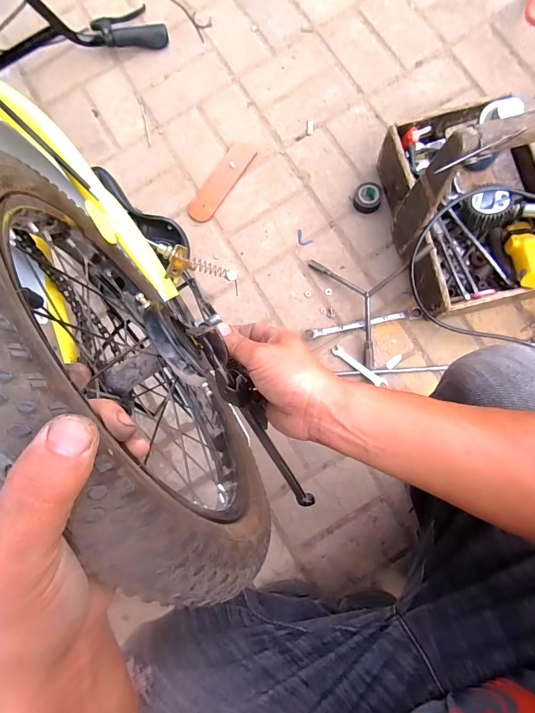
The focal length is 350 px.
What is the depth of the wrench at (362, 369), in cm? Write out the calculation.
Opposite edges: (332, 347), (387, 387)
Actual size across the view ≈ 12.7 cm
Apparent size = √((387 - 332)² + (387 - 347)²) = 68 px
Distance from the camera = focal length × actual size / apparent size = 350 × 12.7 / 68 = 65.4 cm
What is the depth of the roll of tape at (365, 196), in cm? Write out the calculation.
Opposite edges: (367, 182), (367, 214)
Actual size across the view ≈ 6.3 cm
Apparent size = 214 - 182 = 32 px
Distance from the camera = focal length × actual size / apparent size = 350 × 6.3 / 32 = 68.9 cm
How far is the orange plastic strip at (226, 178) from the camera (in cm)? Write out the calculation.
Opposite edges: (249, 144), (194, 220)
Actual size across the view ≈ 19.8 cm
Apparent size = √((249 - 194)² + (220 - 144)²) = 94 px
Distance from the camera = focal length × actual size / apparent size = 350 × 19.8 / 94 = 73.7 cm
